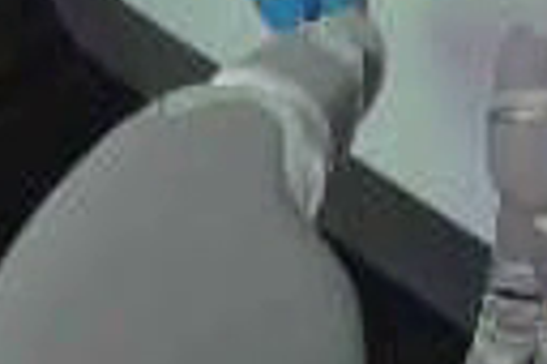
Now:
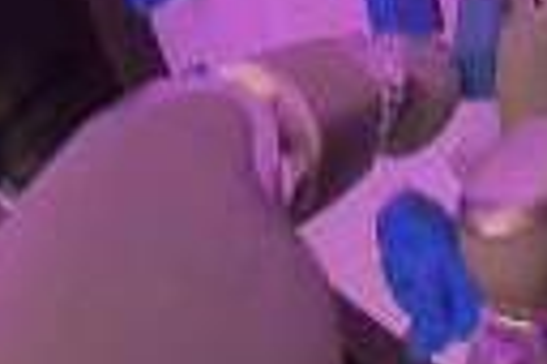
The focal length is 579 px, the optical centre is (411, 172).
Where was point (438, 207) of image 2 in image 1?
out of view
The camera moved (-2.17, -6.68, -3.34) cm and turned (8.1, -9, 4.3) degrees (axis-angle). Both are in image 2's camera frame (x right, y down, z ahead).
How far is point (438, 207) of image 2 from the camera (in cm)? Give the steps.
In image 1: out of view, so can't triangulate
Depth ≈ 23.3 cm
